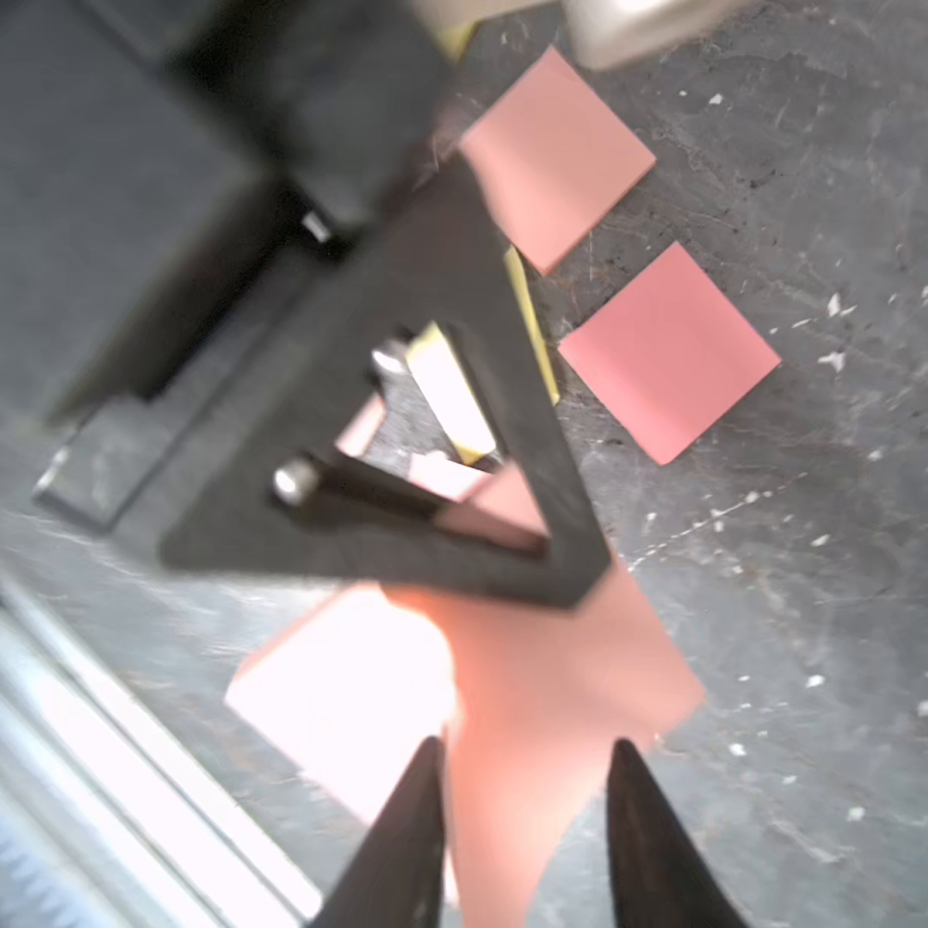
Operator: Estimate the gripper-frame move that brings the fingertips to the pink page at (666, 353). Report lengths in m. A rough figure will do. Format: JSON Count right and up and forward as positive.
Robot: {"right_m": 0.06, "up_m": 0.02, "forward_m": 0.19}
